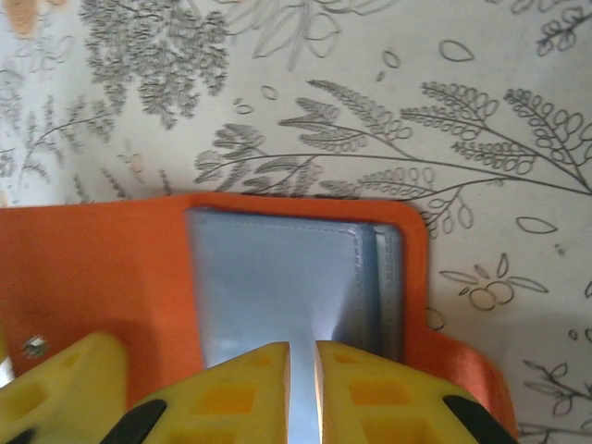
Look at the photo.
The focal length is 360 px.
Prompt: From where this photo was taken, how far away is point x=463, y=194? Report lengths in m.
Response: roughly 0.075 metres

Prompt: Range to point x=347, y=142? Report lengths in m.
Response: roughly 0.088 metres

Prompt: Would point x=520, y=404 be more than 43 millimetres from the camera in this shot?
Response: yes

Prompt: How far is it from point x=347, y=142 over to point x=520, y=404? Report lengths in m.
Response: roughly 0.069 metres

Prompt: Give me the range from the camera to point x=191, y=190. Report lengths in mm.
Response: roughly 126 millimetres

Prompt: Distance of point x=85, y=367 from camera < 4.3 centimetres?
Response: no

